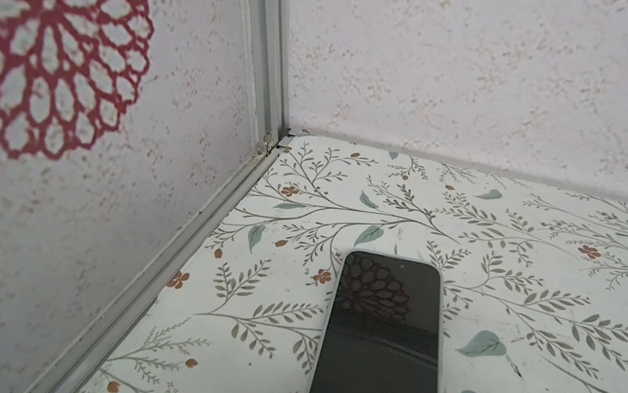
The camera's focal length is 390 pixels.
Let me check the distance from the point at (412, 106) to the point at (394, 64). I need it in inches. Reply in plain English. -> A string stretched from the point at (412, 106) to the point at (394, 64) would measure 1.9 inches.
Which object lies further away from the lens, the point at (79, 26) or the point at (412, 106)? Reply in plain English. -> In this photo, of the point at (79, 26) and the point at (412, 106), the more distant one is the point at (412, 106).
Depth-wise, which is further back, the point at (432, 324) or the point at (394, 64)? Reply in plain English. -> In this photo, of the point at (432, 324) and the point at (394, 64), the more distant one is the point at (394, 64).
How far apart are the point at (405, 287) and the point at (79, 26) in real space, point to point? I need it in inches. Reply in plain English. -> The segment joining the point at (405, 287) and the point at (79, 26) has a length of 10.6 inches.
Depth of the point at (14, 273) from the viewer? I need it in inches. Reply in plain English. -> From the viewpoint of this photo, the point at (14, 273) is 9.8 inches away.
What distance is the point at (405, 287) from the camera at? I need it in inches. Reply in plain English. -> From the lens, the point at (405, 287) is about 10.7 inches away.
